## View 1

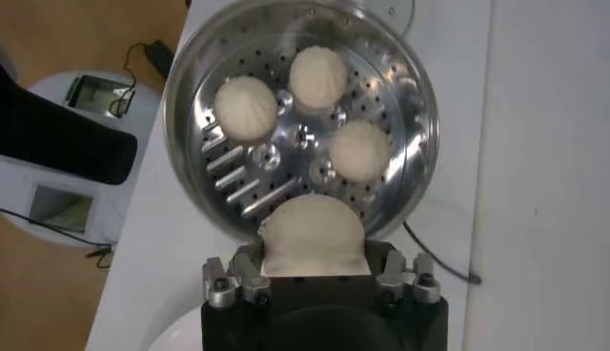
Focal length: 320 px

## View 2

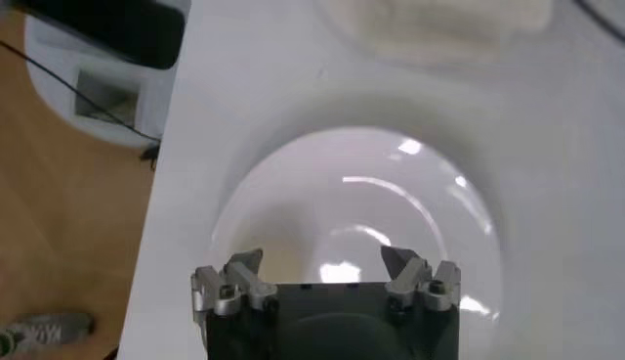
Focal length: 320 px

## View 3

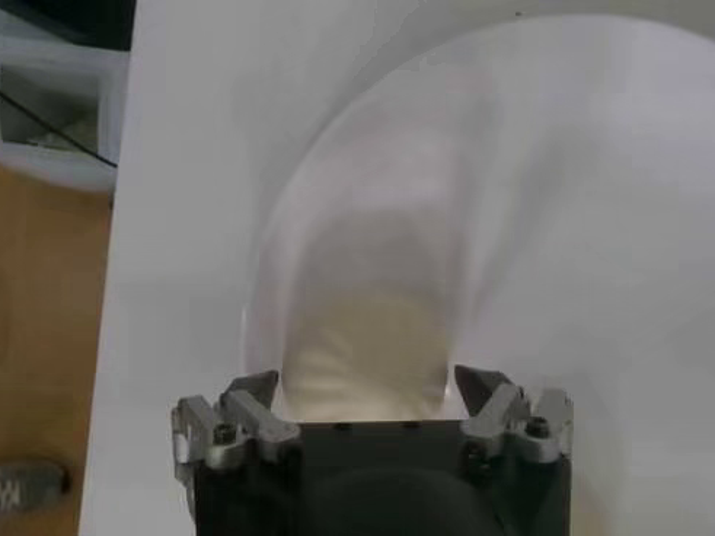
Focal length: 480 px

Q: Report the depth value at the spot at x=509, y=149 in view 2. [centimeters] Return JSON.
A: {"value_cm": 37.2}
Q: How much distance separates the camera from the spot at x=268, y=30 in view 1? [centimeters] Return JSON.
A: {"value_cm": 40.2}
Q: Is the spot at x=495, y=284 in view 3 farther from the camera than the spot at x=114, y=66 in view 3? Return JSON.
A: {"value": false}
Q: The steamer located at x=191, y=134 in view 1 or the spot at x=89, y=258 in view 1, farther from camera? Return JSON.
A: {"value": "spot at x=89, y=258 in view 1"}
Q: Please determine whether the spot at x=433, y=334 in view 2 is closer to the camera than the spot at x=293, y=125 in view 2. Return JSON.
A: {"value": true}
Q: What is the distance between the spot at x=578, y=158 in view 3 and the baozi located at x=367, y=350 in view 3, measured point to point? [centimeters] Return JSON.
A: {"value_cm": 14.8}
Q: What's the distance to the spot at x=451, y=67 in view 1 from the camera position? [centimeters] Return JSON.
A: {"value_cm": 62.3}
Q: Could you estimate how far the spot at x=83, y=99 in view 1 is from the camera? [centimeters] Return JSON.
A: {"value_cm": 105.7}
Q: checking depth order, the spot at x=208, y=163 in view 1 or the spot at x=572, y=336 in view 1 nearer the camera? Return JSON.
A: {"value": "spot at x=208, y=163 in view 1"}
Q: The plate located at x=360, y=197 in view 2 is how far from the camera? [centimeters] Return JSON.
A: {"value_cm": 36.1}
